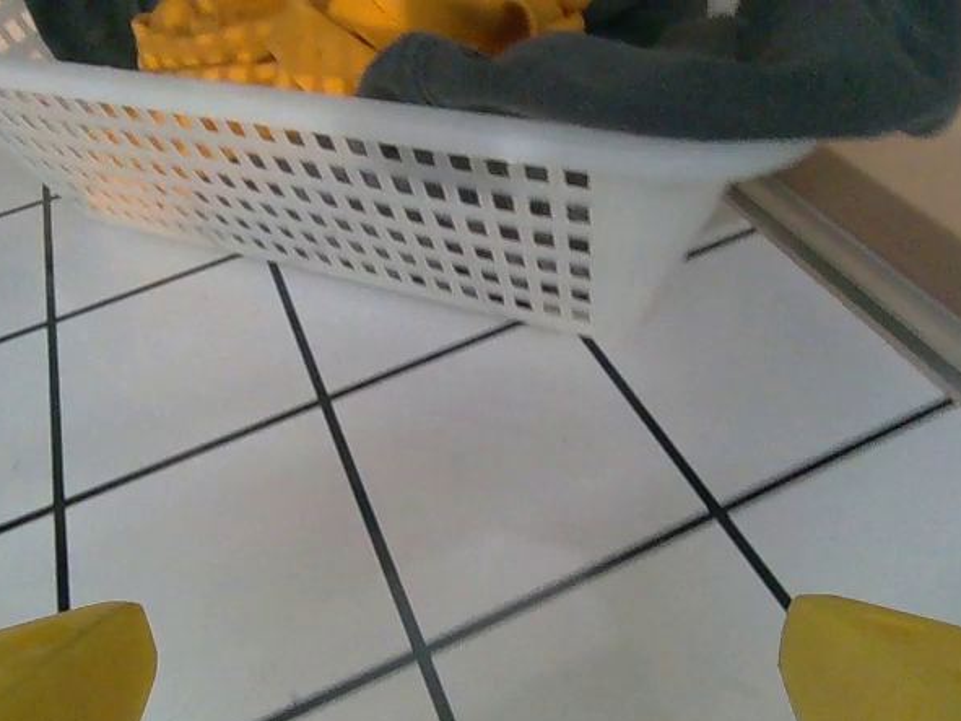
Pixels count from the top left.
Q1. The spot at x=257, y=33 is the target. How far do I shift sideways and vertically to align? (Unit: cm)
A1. left 7.7 cm, then up 8.8 cm

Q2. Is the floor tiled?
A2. Yes, the floor is tiled.

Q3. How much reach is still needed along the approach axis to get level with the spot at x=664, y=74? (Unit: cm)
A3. 8.7 cm

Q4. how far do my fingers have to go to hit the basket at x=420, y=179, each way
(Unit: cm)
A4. left 1.1 cm, then up 4.6 cm, then forward 12.4 cm

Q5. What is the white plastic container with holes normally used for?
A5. It is normally used for holding and carrying laundry.

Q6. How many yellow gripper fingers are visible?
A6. There are two yellow gripper fingers visible.

